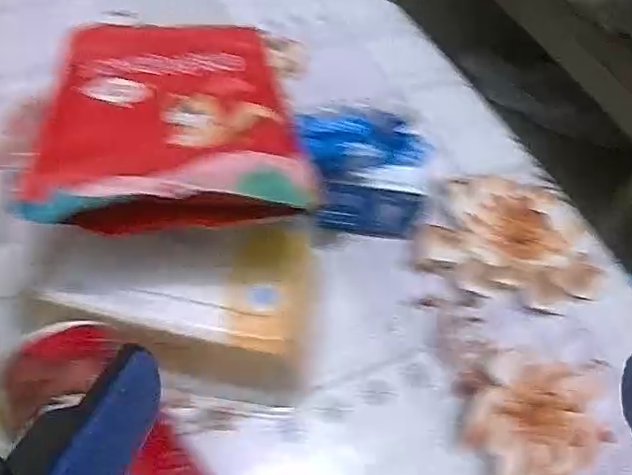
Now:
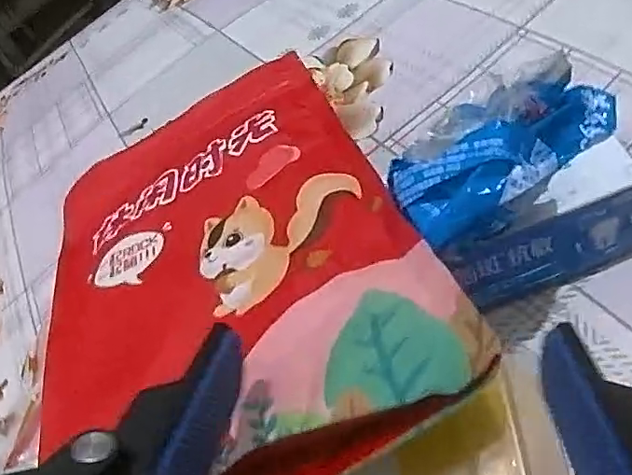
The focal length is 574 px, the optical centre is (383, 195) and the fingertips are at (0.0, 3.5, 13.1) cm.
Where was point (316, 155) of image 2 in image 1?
[257, 93]
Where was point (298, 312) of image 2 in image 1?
[223, 158]
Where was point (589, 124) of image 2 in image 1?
[407, 154]
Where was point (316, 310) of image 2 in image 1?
[235, 160]
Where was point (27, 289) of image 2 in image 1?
[0, 77]
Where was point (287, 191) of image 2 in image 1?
[233, 102]
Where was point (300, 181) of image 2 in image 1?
[243, 101]
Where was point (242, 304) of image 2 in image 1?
[190, 143]
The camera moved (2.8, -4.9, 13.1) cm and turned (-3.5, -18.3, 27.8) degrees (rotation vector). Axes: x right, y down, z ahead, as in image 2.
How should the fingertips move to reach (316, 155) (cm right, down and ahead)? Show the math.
Same point in image 1: (257, 93)
Lens distortion: small
With the camera's turn undone = (257, 93) rotated by (3.5, 18.3, -27.8) degrees = (395, 87)
Parallax in x = 395 - 316 = 79 px
Pixels from centre = 395 - 383 = 12 px
Depth = (focal length * move right - pixels from centre * move ahead) / parallax = (574 * 2.8 - 12 * 13.1) / 79 = (1607.2 - 157.2) / 79 = 1450 / 79 = 18.4 cm
Right of the camera = (x - centre x) * depth / focal length = (316 - 383) * 18.4 / 574 = -2.1 cm
Down from the camera = (y - centre y) * depth / focal length = (155 - 195) * 18.4 / 574 = -1.3 cm
Offset = (right, down, depth) - fingertips = (-2.1, -1.3, 18.4) - (0.0, 3.5, 13.1) = (-2.1, -4.8, 5.3) cm
Between the fingers? no
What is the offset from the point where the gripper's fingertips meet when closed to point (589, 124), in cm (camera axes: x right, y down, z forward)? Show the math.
Same point in image 1: (407, 154)
Lens distortion: small
With the camera's turn undone = (407, 154) rotated by (3.5, 18.3, -27.8) degrees = (560, 63)
Parallax in y = 63 - 124 = -61 px
Pixels from centre = 63 - 195 = -132 px
Depth = (focal length * move down - pixels from centre * move ahead) / parallax = (574 * (-4.9) - (-132) * 13.1) / (-61) = (-2812.6 - (-1729.2)) / (-61) = -1083.4 / (-61) = 17.8 cm
Right of the camera ≈ 6.7 cm
Down from the camera ≈ -2.3 cm
Offset = (right, down, depth) - fingertips = (6.7, -2.3, 17.8) - (0.0, 3.5, 13.1) = (6.7, -5.8, 4.7) cm
Between the fingers? no
